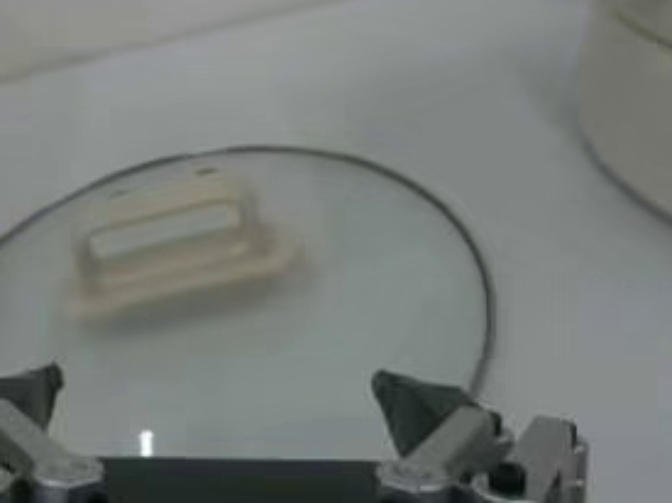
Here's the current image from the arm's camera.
Of the spot at pixel x=318, y=203 and the spot at pixel x=553, y=291, the shallower in depth is the spot at pixel x=553, y=291.
Of the spot at pixel x=639, y=448 and the spot at pixel x=123, y=250, the lower depth value goes to the spot at pixel x=639, y=448.
The scene depth at the spot at pixel x=118, y=96 is 575 millimeters.
Judging by eye, the spot at pixel x=595, y=250 is 396 millimeters from the camera.
